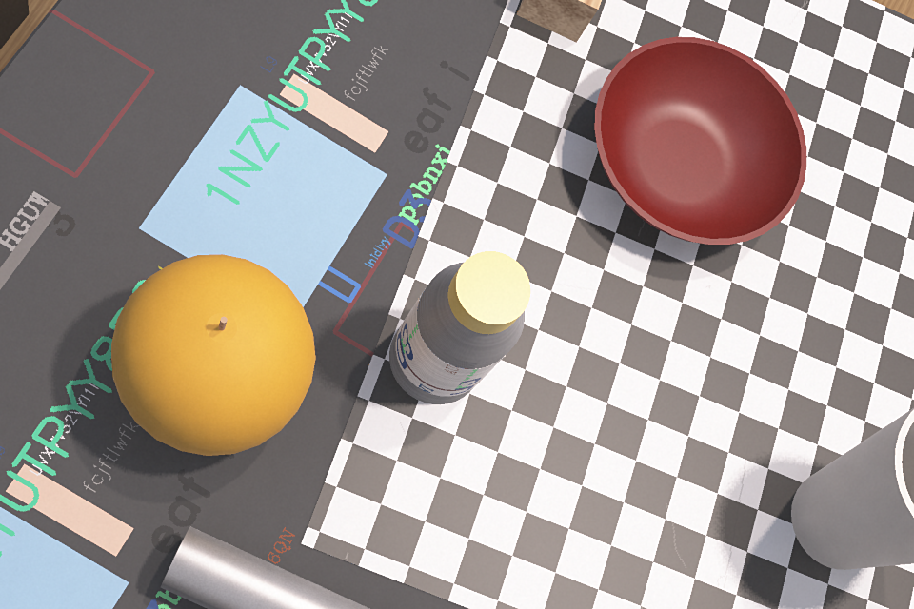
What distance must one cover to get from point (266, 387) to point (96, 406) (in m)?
0.093

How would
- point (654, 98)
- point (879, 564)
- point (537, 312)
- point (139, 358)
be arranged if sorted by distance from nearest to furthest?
1. point (139, 358)
2. point (879, 564)
3. point (537, 312)
4. point (654, 98)

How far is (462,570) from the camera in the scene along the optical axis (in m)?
0.611

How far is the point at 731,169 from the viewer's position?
702mm

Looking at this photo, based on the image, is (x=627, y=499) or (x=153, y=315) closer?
(x=153, y=315)

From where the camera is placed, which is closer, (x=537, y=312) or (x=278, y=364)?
(x=278, y=364)

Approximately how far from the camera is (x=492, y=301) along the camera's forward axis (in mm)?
544

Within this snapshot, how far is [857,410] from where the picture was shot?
0.681 m

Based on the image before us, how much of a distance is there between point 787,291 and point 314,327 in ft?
0.770

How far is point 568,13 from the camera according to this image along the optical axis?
2.260ft

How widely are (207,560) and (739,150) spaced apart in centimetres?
33.1

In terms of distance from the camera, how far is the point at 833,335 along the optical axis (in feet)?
2.266

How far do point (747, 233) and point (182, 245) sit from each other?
26.1 centimetres

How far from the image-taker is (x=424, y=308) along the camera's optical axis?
1.864 feet

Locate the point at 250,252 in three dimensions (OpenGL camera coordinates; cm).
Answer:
(-9.3, 2.3, -63.4)

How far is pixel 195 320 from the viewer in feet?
1.774

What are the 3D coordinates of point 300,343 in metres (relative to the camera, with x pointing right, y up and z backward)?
(-0.062, -0.016, -0.560)
